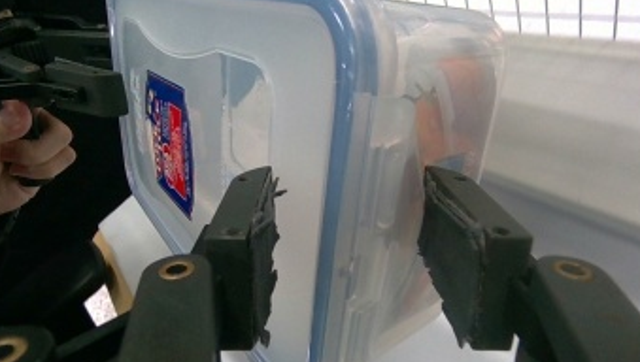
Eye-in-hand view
**Question:** How far is it from pixel [523, 230] over to the container @ [291, 140]? (in m)
**Answer:** 0.060

**Question:** Which one is farther, camera-wise: pixel [378, 197] or pixel [484, 232]?
**Answer:** pixel [378, 197]

**Question:** How much more depth does the container @ [291, 140] have than pixel [523, 230]? (in m)
**Answer:** 0.036

**Question:** Given pixel [548, 63] and pixel [327, 153], return the one closer to the camera.
**Answer:** pixel [327, 153]

**Question:** From the camera's point of view, is pixel [635, 44] more than 0.59 metres away?
**Answer:** no

**Question:** What is the direct line distance between pixel [548, 63] and pixel [635, 44]? (in m)
**Answer:** 0.057

**Question:** What's the depth of pixel [50, 163] in this frame? (in m)
**Answer:** 0.288

